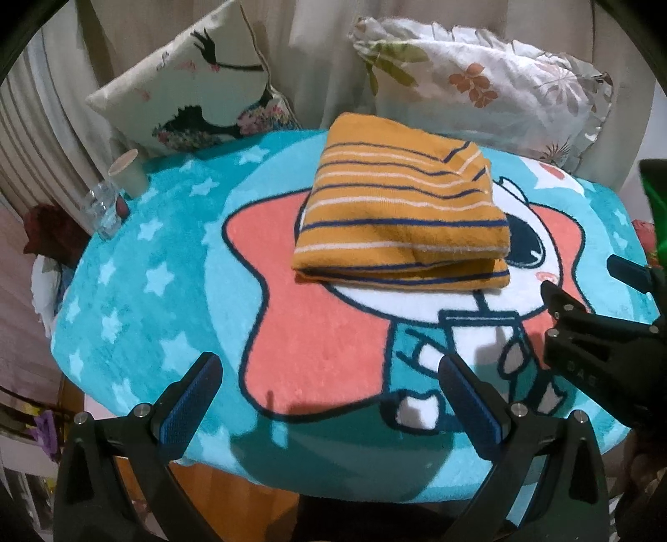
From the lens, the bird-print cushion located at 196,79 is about 25 centimeters away.
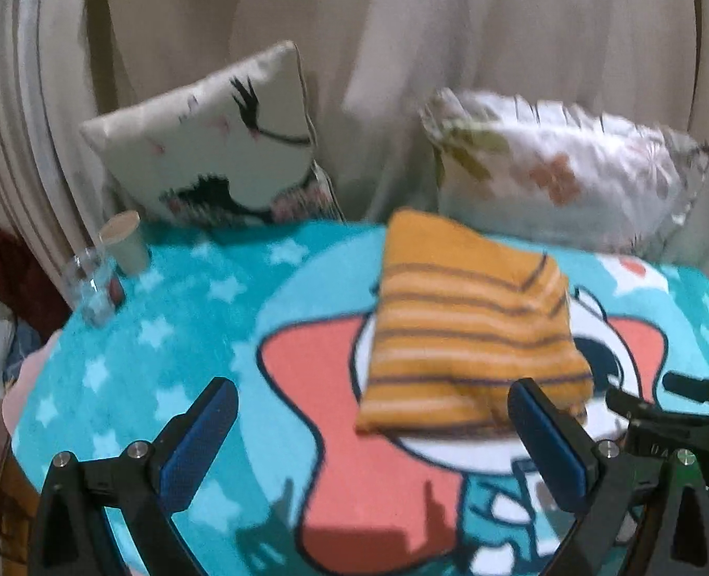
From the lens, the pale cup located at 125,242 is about 38 centimeters away.
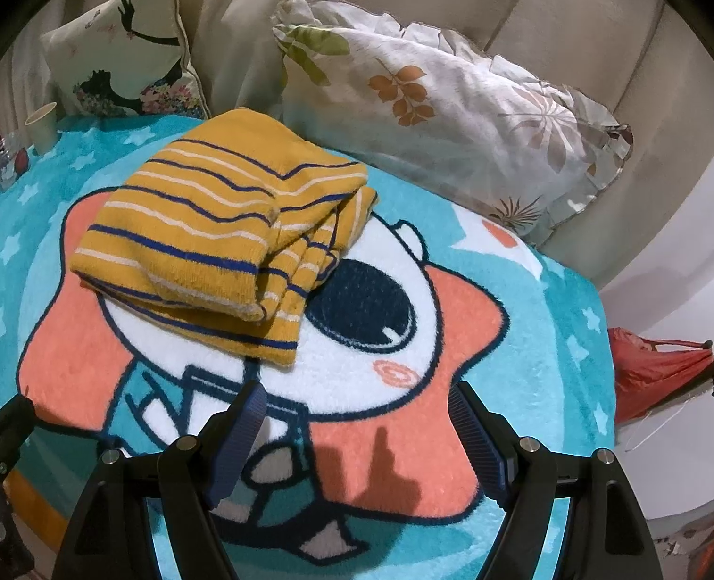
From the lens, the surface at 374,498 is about 17 centimeters away.
